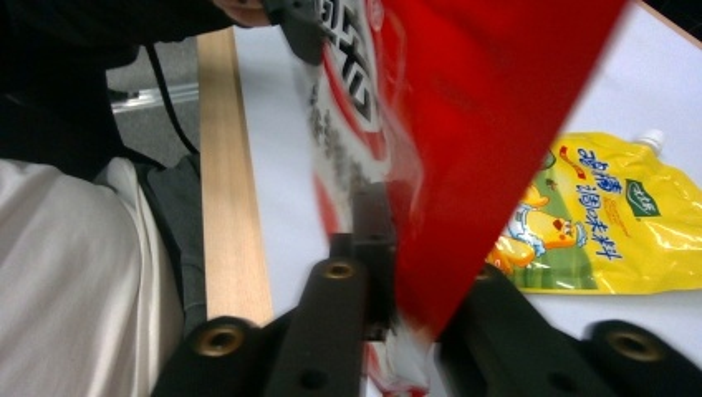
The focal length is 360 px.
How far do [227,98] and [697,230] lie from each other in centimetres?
42.9

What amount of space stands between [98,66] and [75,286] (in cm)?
22.0

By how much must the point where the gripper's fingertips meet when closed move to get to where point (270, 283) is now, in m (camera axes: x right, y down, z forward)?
(-0.067, 0.056, 0.149)

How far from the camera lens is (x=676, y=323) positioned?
236 mm

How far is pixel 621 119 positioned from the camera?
341 mm

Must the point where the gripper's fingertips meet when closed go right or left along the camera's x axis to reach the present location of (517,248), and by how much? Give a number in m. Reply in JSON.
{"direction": "right", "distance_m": 0.107}

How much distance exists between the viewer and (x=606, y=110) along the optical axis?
1.144 feet

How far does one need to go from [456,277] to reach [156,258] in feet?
0.983

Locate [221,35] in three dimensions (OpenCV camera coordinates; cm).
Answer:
(-16.9, -21.2, 46.8)

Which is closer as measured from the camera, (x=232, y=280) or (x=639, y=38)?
(x=232, y=280)

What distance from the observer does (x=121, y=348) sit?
0.250 meters

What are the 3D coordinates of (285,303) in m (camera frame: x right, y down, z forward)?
(-0.045, 0.074, 0.252)

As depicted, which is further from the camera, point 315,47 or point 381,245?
point 315,47

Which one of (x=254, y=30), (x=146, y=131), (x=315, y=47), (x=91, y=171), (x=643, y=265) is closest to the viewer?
(x=315, y=47)

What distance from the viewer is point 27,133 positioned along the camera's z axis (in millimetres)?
316

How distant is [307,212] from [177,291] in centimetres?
13.0

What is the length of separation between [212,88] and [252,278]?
0.795 ft

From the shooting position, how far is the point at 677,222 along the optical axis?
0.262 m

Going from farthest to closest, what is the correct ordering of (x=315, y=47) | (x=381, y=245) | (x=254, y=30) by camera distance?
(x=254, y=30) → (x=315, y=47) → (x=381, y=245)

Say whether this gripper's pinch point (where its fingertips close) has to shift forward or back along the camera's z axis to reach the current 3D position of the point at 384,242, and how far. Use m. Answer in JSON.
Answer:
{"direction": "back", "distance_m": 0.034}

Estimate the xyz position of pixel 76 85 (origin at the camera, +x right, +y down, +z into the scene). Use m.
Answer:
(-0.271, -0.112, 0.354)

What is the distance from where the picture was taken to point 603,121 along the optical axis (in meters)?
0.341

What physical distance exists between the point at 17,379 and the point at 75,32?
25.8cm

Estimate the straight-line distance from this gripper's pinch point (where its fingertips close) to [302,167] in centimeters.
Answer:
21.5

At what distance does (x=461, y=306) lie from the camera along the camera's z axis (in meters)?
0.065

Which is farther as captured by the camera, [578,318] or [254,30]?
[254,30]

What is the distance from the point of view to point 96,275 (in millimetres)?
264
